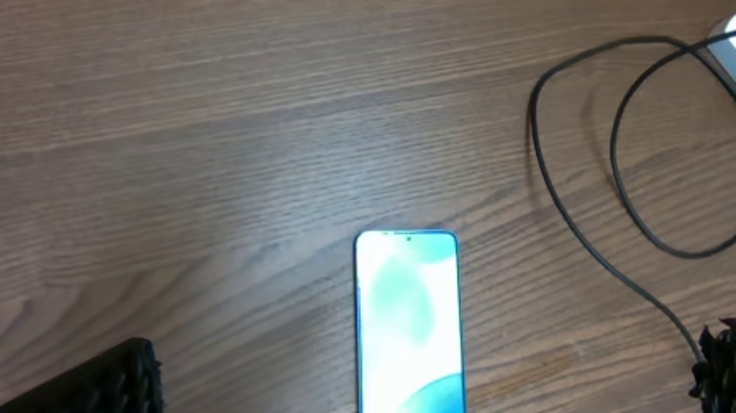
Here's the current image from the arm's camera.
the phone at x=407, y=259 forward distance from tips along the gripper's pointing direction = 24.5 centimetres
the phone L-R distance from jaws = 0.7 centimetres left
